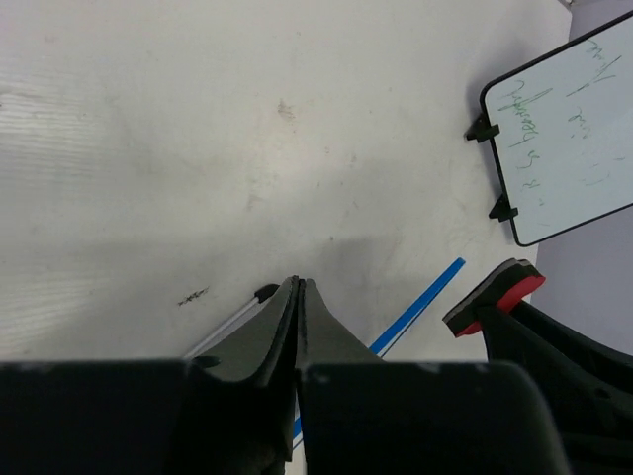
the depth at the point at (399, 275), in inches? Use a full sentence. The point at (399, 275) sits 18.7 inches from the camera.
the depth at the point at (323, 265), in inches? Use a full sentence. The point at (323, 265) sits 15.3 inches from the camera.
the depth at the point at (318, 93), in inches? Use a full sentence. The point at (318, 93) sits 13.8 inches from the camera.
